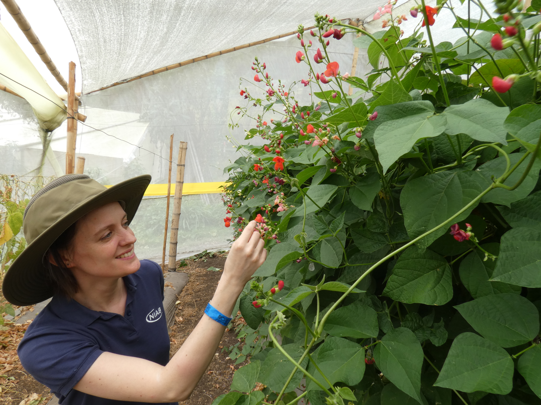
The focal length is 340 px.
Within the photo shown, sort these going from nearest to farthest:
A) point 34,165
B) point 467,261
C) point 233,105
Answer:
point 467,261, point 34,165, point 233,105

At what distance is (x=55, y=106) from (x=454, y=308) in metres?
5.32

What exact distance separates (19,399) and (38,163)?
3.70 m

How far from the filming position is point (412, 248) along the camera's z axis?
1.69ft

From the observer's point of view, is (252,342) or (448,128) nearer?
(448,128)

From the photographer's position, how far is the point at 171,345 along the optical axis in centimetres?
341

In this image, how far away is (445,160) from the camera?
57cm

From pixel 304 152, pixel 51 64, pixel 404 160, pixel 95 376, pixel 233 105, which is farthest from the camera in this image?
pixel 233 105

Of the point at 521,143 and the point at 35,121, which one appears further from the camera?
the point at 35,121

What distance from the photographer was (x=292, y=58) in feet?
24.4

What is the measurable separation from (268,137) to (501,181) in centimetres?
120

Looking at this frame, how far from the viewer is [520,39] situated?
0.31m

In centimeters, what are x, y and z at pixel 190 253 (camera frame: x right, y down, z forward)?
(-166, 106, 695)

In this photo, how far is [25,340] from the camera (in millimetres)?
1101

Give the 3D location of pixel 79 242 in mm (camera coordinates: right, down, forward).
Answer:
(-655, 138, 1148)

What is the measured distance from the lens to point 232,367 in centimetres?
294

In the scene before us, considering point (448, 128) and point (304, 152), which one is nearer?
point (448, 128)

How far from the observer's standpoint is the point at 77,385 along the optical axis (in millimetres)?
1025

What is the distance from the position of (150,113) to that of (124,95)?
555mm

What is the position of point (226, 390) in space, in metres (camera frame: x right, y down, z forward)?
(-0.35, 1.50, 2.68)

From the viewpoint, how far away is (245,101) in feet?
24.4

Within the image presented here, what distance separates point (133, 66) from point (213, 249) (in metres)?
3.85

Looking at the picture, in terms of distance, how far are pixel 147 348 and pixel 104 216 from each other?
0.61m
